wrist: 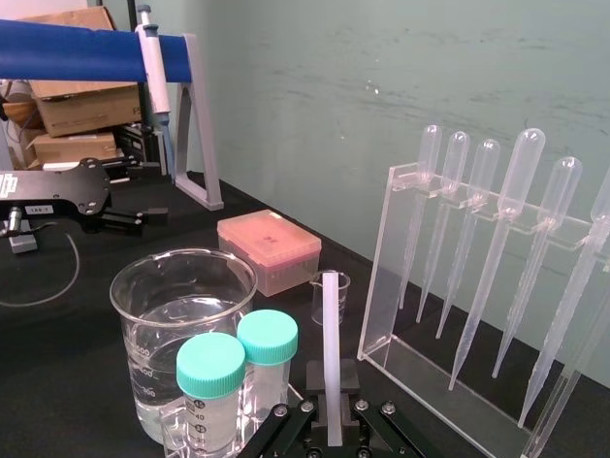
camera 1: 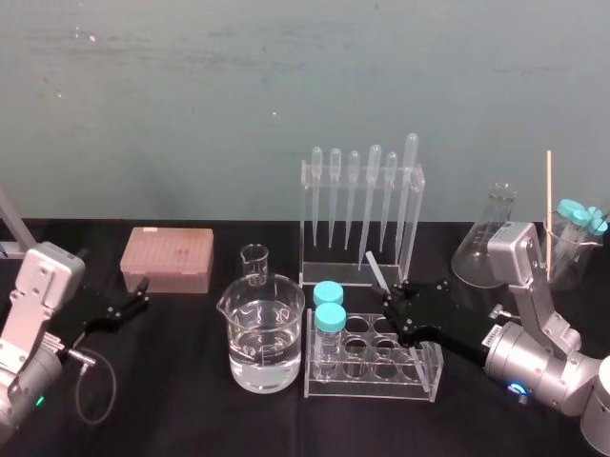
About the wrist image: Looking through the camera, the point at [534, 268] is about 229 millimetres away.
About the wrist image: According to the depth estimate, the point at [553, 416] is 215 millimetres from the camera.
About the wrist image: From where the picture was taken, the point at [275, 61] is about 1005 millimetres away.
